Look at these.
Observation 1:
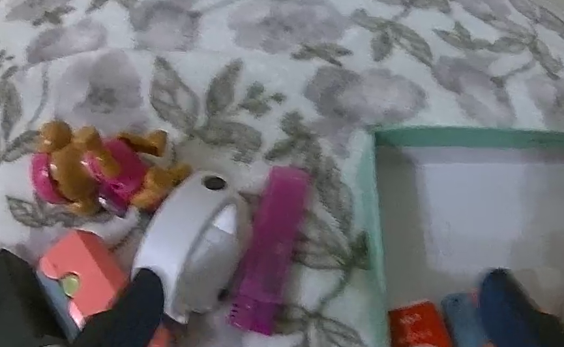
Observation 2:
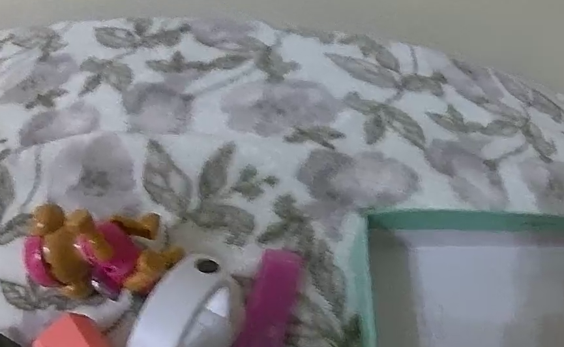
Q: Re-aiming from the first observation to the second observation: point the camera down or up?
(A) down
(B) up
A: B
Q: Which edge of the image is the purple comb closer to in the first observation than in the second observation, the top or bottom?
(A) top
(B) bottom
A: A
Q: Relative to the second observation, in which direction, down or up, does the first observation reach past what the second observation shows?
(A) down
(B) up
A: A
